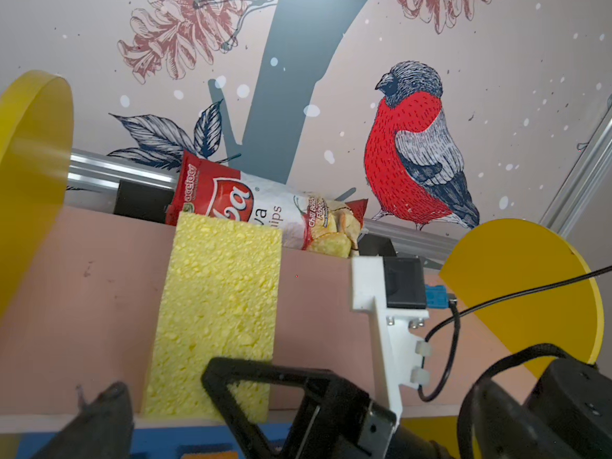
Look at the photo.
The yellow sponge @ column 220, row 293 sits 14.8 centimeters from the gripper's fingertips.
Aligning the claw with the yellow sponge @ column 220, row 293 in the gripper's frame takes 5.0 centimeters left and 7.1 centimeters down.
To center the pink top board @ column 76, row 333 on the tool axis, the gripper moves 14.0 centimeters left and 8.8 centimeters down.
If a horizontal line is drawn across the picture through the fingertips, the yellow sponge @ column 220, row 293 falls above it.
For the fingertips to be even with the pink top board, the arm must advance 10.4 centimeters.
